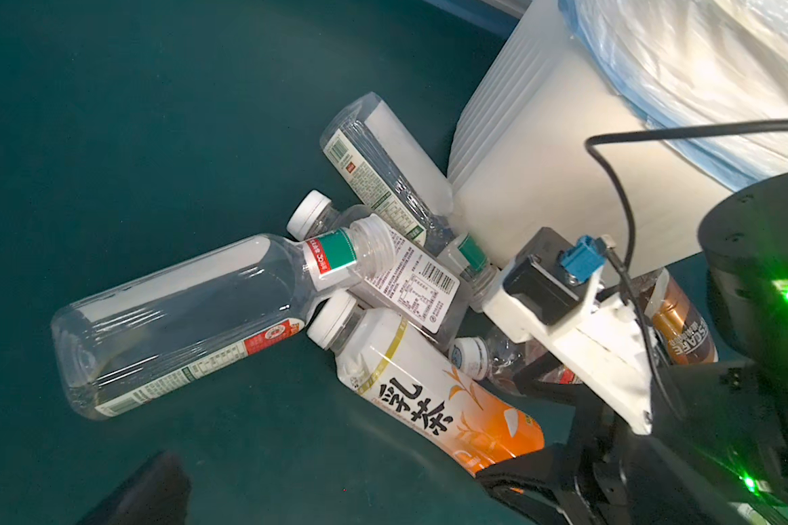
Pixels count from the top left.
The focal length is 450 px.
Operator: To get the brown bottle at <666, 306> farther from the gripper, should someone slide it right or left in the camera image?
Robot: right
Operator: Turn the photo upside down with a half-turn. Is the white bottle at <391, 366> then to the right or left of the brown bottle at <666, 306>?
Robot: right
